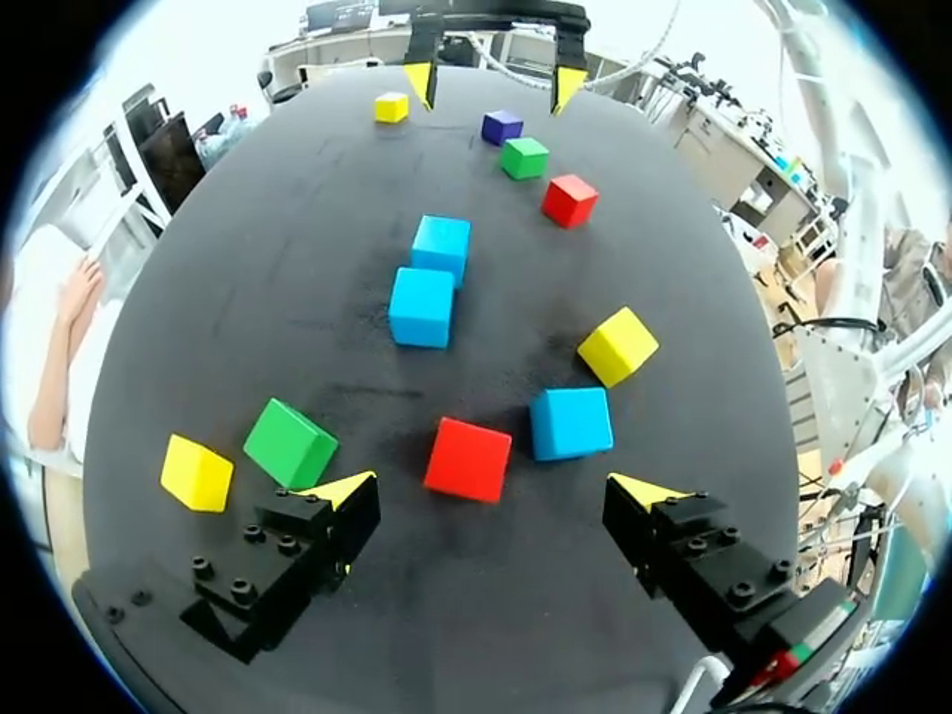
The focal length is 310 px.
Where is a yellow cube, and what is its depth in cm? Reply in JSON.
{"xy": [619, 345], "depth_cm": 15.8}
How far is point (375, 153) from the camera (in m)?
0.244
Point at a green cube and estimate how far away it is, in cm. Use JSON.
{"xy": [286, 445], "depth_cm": 11.2}
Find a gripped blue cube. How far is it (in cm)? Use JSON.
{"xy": [421, 298], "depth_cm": 15.1}
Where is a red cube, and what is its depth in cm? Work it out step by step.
Pixel: (470, 454)
Endpoints: (433, 452), (505, 471)
Size in the image = sqrt((505 - 433)^2 + (471 - 452)^2) = 74 px
Physical size: about 3.1 cm
Distance = focal length * physical size / size in the image = 310 * 3.1 / 74 = 13.0 cm
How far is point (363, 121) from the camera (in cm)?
27.6
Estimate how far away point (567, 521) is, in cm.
14.7
